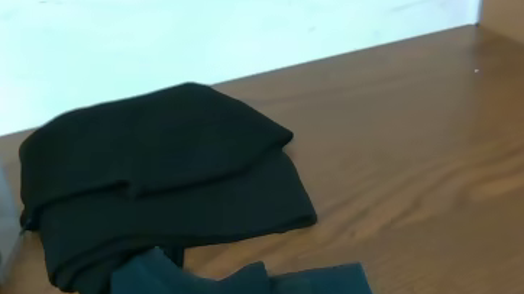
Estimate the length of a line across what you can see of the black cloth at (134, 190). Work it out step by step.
Physical size ~ 23.5 cm
Edge pixels: (39, 231), (285, 128)
Size in the image = sqrt((285 - 39)**2 + (231 - 128)**2) = 267 px
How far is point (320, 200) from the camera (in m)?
0.374
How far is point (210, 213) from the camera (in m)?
0.351
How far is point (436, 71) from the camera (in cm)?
54.9
